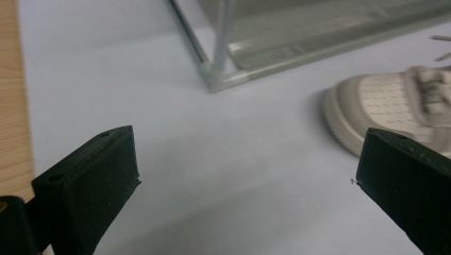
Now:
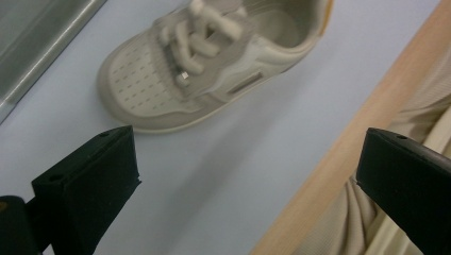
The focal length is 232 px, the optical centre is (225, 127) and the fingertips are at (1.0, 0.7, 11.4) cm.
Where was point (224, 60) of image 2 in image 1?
out of view
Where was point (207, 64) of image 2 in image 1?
out of view
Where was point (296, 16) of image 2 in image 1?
out of view
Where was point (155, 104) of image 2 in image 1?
[394, 119]
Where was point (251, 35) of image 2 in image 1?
out of view
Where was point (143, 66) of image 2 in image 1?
[392, 89]
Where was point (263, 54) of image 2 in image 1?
out of view
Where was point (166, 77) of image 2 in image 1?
[415, 103]
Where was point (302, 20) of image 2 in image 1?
out of view
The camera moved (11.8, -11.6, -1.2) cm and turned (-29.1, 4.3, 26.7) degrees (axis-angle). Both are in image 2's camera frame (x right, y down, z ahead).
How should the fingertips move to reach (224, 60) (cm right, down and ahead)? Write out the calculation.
In image 1: out of view, so can't triangulate
Estimated depth ≈ 12.8 cm
Right of the camera = (x − centre x) × depth / focal length = (224 − 225) × 12.8 / 232 = -0.1 cm
Down from the camera = (y − centre y) × depth / focal length = (60 − 127) × 12.8 / 232 = -3.7 cm
Offset = (right, down, depth) − fingertips = (-0.1, -3.7, 12.8) − (1.0, 0.7, 11.4) = (-1.1, -4.4, 1.4) cm
Is that point where the fingertips would close? no
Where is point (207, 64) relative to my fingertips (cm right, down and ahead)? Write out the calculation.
In image 1: out of view, so can't triangulate
Estimated depth ≈ 12.9 cm
Right of the camera = (x − centre x) × depth / focal length = (207 − 225) × 12.9 / 232 = -1.0 cm
Down from the camera = (y − centre y) × depth / focal length = (64 − 127) × 12.9 / 232 = -3.5 cm
Offset = (right, down, depth) − fingertips = (-1.0, -3.5, 12.9) − (1.0, 0.7, 11.4) = (-2.0, -4.2, 1.5) cm
Is that point where the fingertips would close? no
